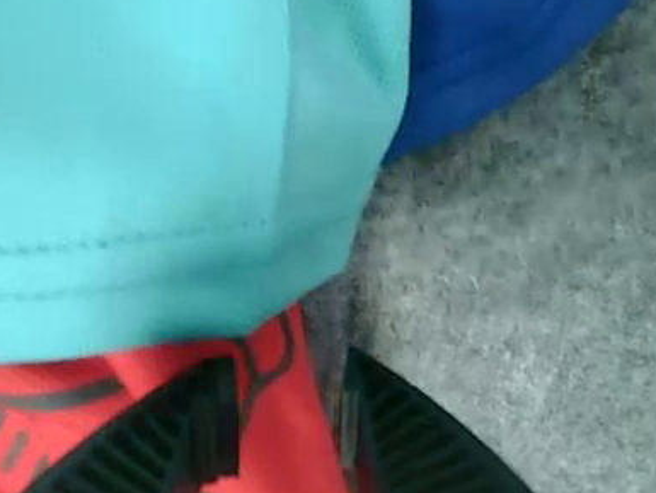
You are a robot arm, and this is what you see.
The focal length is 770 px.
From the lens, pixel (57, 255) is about 9 centimetres away.
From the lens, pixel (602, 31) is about 16 centimetres away.
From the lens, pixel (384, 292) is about 18 centimetres away.
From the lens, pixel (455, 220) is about 17 centimetres away.
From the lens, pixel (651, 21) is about 16 centimetres away.
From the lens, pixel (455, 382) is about 18 centimetres away.
